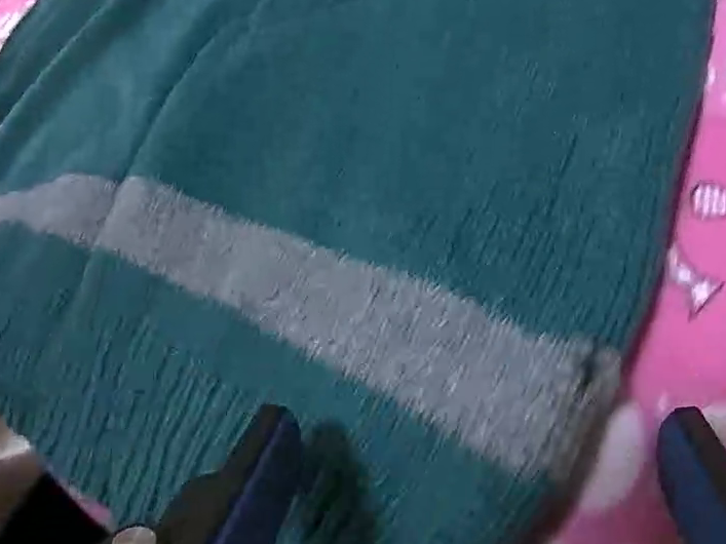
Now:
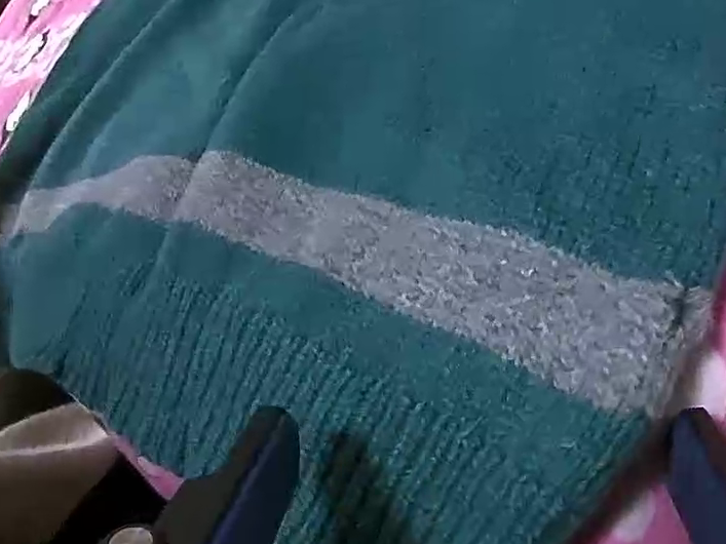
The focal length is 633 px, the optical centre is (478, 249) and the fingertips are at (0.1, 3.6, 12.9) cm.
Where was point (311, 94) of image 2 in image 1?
[235, 121]
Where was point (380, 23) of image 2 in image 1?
[307, 46]
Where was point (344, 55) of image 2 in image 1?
[270, 80]
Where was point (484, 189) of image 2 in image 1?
[400, 234]
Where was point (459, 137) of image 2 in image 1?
[378, 176]
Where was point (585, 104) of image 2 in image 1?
[506, 148]
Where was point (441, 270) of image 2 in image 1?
[354, 317]
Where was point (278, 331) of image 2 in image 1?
[196, 370]
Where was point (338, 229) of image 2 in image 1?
[256, 267]
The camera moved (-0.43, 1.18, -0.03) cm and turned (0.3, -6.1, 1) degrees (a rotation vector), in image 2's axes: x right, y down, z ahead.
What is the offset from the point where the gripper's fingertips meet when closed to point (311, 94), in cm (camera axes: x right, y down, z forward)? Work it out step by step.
Match in image 1: (235, 121)
Lens distortion: significant, but it mostly cancels in the depth
Corrected for the turn = (235, 121) rotated by (-0.3, 6.1, -1) degrees = (308, 132)
Parallax in y = 132 - 94 = 38 px
Pixels from centre = 132 - 249 = -117 px
Depth = (focal length × move down - pixels from centre × move ahead) / parallax = (633 × 1.18 - (-117) × (-0.03)) / 38 = (746.94 - 3.51) / 38 = 743.43 / 38 = 19.6 cm
Right of the camera ≈ -5.4 cm
Down from the camera ≈ -5.0 cm
Offset = (right, down, depth) - fingertips = (-5.4, -5.0, 19.6) - (0.1, 3.6, 12.9) = (-5.5, -8.6, 6.7) cm
Between the fingers? no
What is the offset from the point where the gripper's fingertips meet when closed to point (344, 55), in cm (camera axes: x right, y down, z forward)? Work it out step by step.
Match in image 1: (270, 80)
Lens distortion: significant, but it mostly cancels in the depth
Corrected for the turn = (270, 80) rotated by (-0.3, 6.1, -1) degrees = (340, 91)
Parallax in y = 91 - 55 = 36 px
Pixels from centre = 91 - 249 = -158 px
Depth = (focal length × move down - pixels from centre × move ahead) / parallax = (633 × 1.18 - (-158) × (-0.03)) / 36 = (746.94 - 4.74) / 36 = 742.2 / 36 = 20.6 cm
Right of the camera ≈ -4.6 cm
Down from the camera ≈ -6.6 cm
Offset = (right, down, depth) - fingertips = (-4.6, -6.6, 20.6) - (0.1, 3.6, 12.9) = (-4.7, -10.2, 7.7) cm
Between the fingers? no
